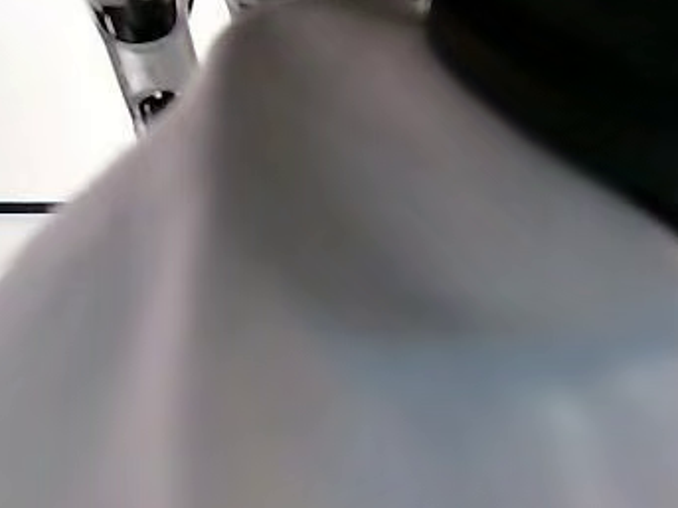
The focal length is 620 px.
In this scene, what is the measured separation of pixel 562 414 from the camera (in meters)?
0.07

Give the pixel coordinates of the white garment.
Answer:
(299, 479)

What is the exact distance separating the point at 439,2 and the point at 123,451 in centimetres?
6.3

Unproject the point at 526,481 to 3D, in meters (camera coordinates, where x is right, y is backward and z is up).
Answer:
(0.022, -0.070, -0.026)

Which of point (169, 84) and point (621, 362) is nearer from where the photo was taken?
point (621, 362)

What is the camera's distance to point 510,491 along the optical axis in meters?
0.07

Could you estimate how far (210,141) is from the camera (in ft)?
0.28

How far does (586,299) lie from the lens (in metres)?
0.08

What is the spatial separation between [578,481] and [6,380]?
7.1 centimetres

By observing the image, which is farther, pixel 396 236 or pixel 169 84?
pixel 169 84

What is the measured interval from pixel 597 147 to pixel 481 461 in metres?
0.04

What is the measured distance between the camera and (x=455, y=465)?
0.07 meters

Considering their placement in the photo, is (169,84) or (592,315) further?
(169,84)

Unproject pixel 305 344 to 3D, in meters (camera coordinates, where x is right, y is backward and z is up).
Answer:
(-0.004, -0.076, -0.011)

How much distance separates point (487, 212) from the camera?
80 millimetres

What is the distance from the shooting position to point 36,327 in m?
0.08

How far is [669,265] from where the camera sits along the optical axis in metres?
0.08
